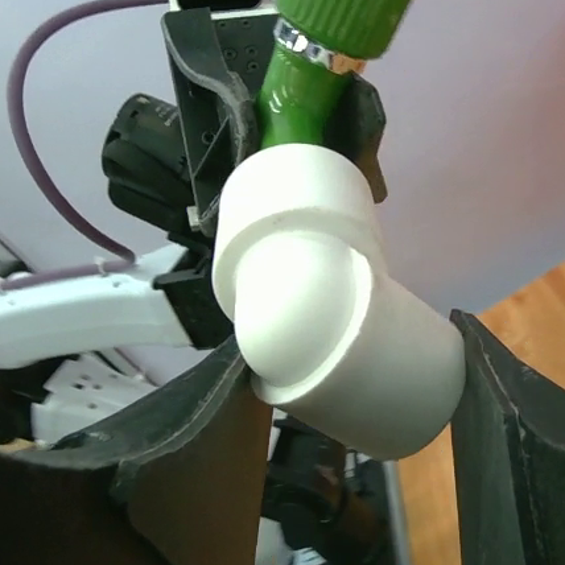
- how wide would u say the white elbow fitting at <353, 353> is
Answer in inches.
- about 1.3 in
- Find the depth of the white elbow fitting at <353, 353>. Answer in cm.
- about 10.6 cm
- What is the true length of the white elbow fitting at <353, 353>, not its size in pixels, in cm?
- about 7.5 cm
